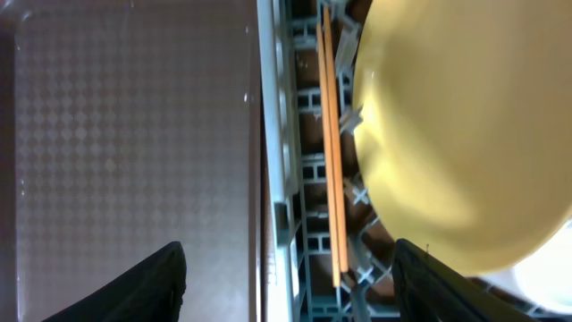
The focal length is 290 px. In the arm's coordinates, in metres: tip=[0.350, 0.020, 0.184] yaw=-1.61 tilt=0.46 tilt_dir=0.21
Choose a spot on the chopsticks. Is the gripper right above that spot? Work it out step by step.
Chopsticks: pixel (332, 142)
Spot straight below the gripper: (307, 200)
Gap right in the picture ≈ 0.023 m
Gap up in the picture ≈ 0.054 m
Picture right, in the arm's axes = (cos(yaw), sin(yaw)) = (cos(-1.61), sin(-1.61)) = (-0.039, -0.999)
Picture up, in the arm's axes = (-sin(yaw), cos(yaw)) = (0.999, -0.039)
Move = gap right * picture right + gap up * picture up = 0.023 * (-0.039, -0.999) + 0.054 * (0.999, -0.039) = (0.053, -0.025) m
Goal = tip + move = (0.350, 0.020) + (0.053, -0.025) = (0.403, -0.005) m
Distance to move = sqrt(0.053^2 + (-0.025)^2) = 0.059 m
Lined up (within 0.02 m)? 0.059 >= 0.02, so no
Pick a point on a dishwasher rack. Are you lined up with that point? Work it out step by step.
Dishwasher rack: pixel (285, 106)
Spot straight below the gripper: (307, 200)
Gap right in the picture ≈ -0.012 m
Gap up in the picture ≈ 0.073 m
Picture right, in the arm's axes = (cos(yaw), sin(yaw)) = (cos(-1.61), sin(-1.61)) = (-0.039, -0.999)
Picture up, in the arm's axes = (-sin(yaw), cos(yaw)) = (0.999, -0.039)
Move = gap right * picture right + gap up * picture up = -0.012 * (-0.039, -0.999) + 0.073 * (0.999, -0.039) = (0.073, 0.009) m
Goal = tip + move = (0.350, 0.020) + (0.073, 0.009) = (0.423, 0.029) m
Distance to move = sqrt(0.073^2 + 0.009^2) = 0.074 m
Lined up (within 0.02 m)? 0.074 >= 0.02, so no
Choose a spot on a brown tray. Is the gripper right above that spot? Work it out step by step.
Brown tray: pixel (125, 134)
Spot straight below the gripper: (307, 200)
Gap right in the picture ≈ -0.194 m
Gap up in the picture ≈ 0.065 m
Picture right, in the arm's axes = (cos(yaw), sin(yaw)) = (cos(-1.61), sin(-1.61)) = (-0.039, -0.999)
Picture up, in the arm's axes = (-sin(yaw), cos(yaw)) = (0.999, -0.039)
Move = gap right * picture right + gap up * picture up = -0.194 * (-0.039, -0.999) + 0.065 * (0.999, -0.039) = (0.073, 0.191) m
Goal = tip + move = (0.350, 0.020) + (0.073, 0.191) = (0.423, 0.211) m
Distance to move = sqrt(0.073^2 + 0.191^2) = 0.204 m
Lined up (within 0.02 m)? 0.204 >= 0.02, so no
